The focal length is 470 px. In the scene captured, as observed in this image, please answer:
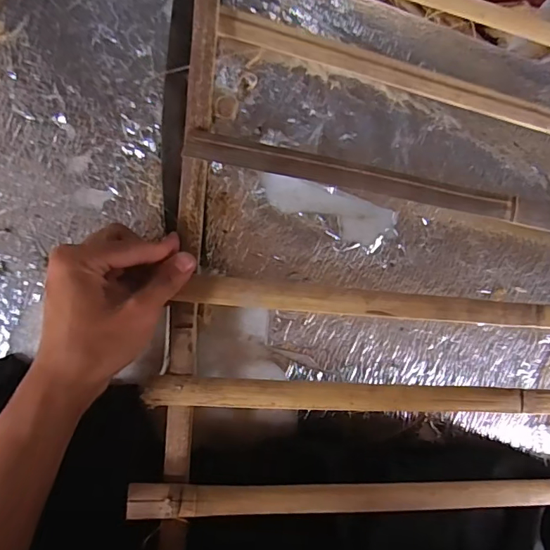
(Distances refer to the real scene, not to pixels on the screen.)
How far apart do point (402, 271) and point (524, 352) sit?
0.494 ft

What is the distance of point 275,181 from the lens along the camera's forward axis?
0.422 m

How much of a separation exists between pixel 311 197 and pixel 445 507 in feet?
0.973

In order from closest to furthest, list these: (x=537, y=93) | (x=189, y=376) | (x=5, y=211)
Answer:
(x=189, y=376) < (x=5, y=211) < (x=537, y=93)

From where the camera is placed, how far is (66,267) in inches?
12.87

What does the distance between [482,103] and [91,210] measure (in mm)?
355

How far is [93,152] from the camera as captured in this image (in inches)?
16.51

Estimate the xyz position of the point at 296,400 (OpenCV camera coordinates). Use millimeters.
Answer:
(19, 102, 366)

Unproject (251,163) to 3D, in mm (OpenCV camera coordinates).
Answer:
(-16, -88, 396)

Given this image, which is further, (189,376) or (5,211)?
(5,211)

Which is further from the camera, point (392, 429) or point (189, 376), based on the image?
point (392, 429)

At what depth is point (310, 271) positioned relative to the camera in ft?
1.368

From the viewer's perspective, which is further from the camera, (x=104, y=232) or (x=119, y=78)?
(x=119, y=78)

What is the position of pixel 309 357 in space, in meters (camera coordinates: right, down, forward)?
(0.033, 0.077, 0.418)

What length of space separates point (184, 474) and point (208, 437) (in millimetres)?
54

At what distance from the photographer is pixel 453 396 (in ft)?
1.216

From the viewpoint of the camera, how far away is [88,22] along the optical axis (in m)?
0.427

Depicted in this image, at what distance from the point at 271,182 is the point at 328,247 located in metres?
0.075

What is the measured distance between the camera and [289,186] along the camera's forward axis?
1.374 ft

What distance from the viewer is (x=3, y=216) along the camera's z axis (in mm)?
414

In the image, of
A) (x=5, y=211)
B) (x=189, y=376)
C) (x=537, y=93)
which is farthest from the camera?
(x=537, y=93)

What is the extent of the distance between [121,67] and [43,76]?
0.198 feet

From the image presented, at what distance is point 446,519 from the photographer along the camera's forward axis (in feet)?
1.223
